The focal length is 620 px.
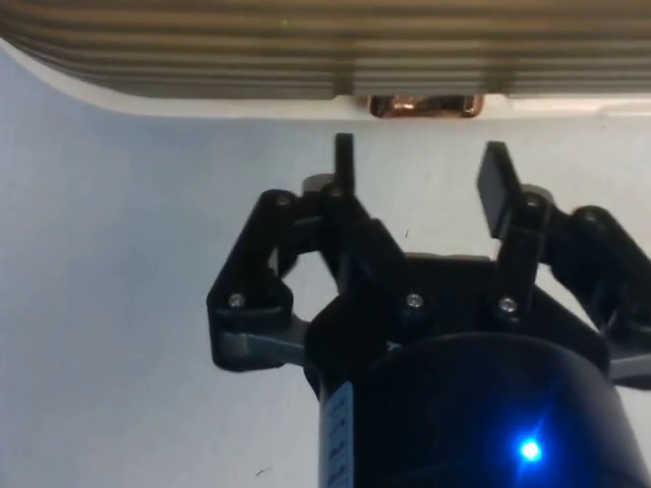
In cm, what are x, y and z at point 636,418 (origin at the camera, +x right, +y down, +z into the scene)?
(25.0, 13.3, 50.6)

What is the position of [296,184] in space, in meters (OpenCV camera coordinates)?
(-0.021, -0.047, 0.412)

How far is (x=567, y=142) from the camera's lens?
0.401 meters

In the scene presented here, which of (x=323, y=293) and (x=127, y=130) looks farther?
(x=323, y=293)

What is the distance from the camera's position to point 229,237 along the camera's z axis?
43.0 cm

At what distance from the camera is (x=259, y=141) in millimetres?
399

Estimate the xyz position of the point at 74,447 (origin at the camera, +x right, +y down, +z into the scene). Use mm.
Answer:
(-208, 159, 514)

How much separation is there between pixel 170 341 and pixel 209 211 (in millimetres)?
112

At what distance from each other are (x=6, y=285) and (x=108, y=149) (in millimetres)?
132

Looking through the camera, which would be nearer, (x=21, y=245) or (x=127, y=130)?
(x=127, y=130)

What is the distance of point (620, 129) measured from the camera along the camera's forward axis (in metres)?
0.397

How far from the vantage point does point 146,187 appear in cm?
41.2

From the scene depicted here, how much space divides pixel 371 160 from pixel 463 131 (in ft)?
0.199

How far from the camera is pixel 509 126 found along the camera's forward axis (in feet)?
1.298

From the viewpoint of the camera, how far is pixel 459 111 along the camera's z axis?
0.379m

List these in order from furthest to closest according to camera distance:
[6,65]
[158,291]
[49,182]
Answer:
[158,291], [49,182], [6,65]

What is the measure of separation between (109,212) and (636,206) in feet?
1.168

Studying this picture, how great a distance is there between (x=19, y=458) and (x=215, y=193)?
0.295m

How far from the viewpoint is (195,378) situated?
483mm

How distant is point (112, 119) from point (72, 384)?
21.7 cm

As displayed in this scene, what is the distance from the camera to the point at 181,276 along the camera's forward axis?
0.443 metres

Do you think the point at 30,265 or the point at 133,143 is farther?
the point at 30,265

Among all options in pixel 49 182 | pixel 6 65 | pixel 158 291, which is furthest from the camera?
pixel 158 291
